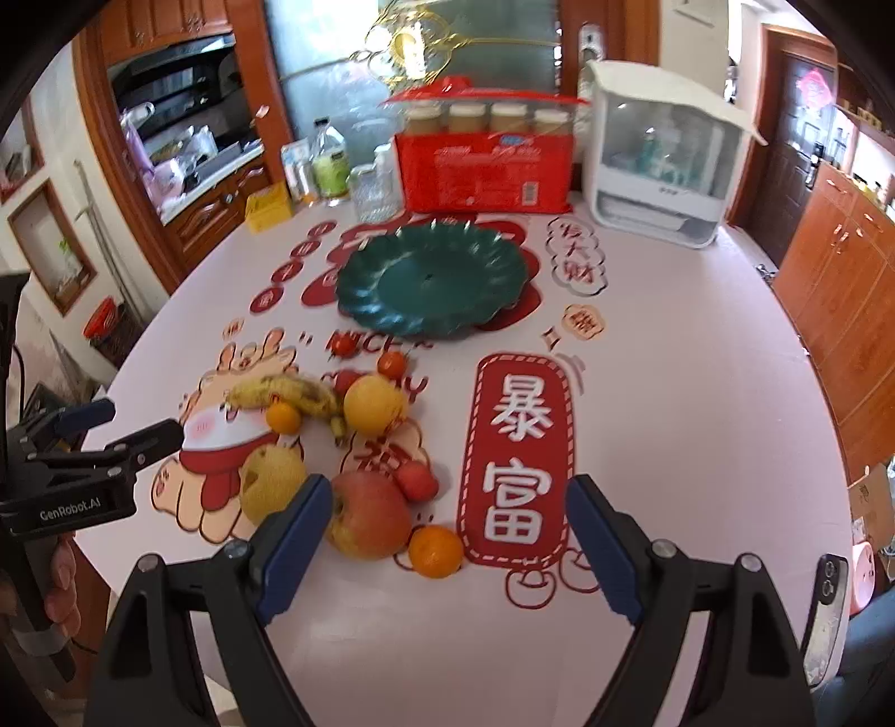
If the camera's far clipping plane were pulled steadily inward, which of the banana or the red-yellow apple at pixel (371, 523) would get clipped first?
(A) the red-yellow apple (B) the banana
(B)
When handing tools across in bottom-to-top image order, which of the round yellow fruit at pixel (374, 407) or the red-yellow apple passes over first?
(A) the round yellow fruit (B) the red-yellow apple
(B)
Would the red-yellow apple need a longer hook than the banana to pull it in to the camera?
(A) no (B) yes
(A)
